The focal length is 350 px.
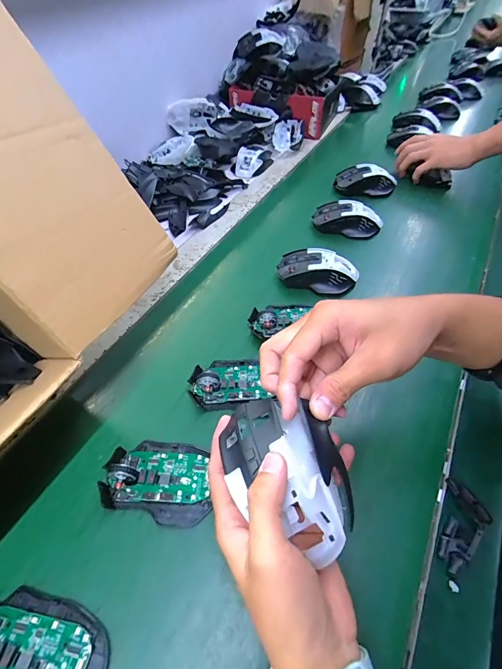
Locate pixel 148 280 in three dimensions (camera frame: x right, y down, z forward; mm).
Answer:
(-109, -58, 369)

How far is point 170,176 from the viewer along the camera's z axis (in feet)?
2.25

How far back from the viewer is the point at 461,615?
0.27m

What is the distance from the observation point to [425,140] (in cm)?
65.6

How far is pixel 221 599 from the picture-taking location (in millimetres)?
283

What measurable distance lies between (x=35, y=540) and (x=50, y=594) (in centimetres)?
4.8

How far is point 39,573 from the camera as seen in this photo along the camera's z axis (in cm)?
29.5

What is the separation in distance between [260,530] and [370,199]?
64.0 centimetres

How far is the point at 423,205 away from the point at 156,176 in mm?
524

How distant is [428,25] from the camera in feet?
4.57

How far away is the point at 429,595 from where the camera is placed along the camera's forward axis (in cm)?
28.3

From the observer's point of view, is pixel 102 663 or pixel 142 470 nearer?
pixel 102 663

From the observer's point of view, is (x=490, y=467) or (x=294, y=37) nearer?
(x=490, y=467)

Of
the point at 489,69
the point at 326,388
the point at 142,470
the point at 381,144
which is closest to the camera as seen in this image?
the point at 326,388

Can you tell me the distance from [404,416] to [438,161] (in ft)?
1.64

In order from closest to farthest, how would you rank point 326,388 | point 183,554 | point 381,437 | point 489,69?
point 326,388
point 183,554
point 381,437
point 489,69

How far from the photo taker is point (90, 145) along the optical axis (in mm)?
338

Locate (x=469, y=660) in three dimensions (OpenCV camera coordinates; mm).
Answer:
(161, 240, 257)

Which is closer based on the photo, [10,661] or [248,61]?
[10,661]

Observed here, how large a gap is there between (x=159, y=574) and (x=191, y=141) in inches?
31.52

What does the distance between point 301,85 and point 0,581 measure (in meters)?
1.03

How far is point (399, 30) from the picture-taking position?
1337 mm

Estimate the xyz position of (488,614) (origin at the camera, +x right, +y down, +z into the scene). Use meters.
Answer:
(0.186, 0.219, 0.273)
